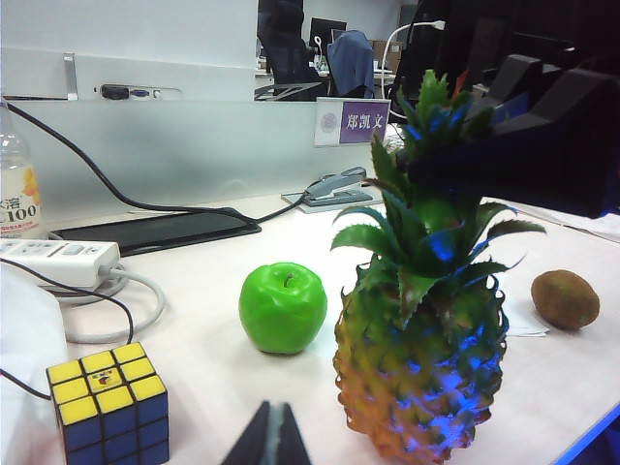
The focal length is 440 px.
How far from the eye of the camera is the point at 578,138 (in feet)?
0.633

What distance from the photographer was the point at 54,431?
295 millimetres

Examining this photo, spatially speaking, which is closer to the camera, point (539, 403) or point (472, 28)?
point (539, 403)

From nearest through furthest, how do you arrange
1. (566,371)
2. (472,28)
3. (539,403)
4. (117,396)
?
(117,396), (539,403), (566,371), (472,28)

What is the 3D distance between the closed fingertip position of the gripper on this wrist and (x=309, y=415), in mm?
259

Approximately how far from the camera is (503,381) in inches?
15.27

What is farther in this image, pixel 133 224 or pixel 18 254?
pixel 133 224

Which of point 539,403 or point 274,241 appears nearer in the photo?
point 539,403

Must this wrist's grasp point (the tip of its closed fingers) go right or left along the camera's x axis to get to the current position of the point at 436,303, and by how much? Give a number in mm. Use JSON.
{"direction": "right", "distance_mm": 71}

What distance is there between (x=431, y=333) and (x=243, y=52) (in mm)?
736

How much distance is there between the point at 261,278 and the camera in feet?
1.252

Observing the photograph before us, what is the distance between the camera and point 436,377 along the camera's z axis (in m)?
0.234

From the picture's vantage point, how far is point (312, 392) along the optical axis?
355 millimetres

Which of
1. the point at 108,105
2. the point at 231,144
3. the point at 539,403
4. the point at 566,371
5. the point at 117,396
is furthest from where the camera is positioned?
the point at 231,144

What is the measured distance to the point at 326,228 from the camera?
68.0 centimetres

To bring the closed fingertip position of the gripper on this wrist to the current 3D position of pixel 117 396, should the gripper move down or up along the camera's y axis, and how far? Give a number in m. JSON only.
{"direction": "down", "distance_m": 0.058}

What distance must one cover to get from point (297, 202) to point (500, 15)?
2.729ft

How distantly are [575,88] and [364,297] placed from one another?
143 mm

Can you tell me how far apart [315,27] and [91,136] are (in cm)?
541.5

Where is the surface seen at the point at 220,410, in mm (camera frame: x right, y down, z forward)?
(-73, 133, 332)

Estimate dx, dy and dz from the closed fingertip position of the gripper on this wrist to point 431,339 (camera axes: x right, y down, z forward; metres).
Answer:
(0.069, 0.018, 0.137)

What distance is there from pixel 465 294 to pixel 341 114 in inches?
25.88

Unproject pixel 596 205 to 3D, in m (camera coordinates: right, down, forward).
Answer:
(0.121, -0.012, 0.192)

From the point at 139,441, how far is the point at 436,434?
177mm

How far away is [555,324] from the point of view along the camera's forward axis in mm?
471

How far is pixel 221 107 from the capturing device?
70.5cm

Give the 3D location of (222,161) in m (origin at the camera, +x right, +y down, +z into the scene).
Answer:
(-0.162, -0.122, 0.743)
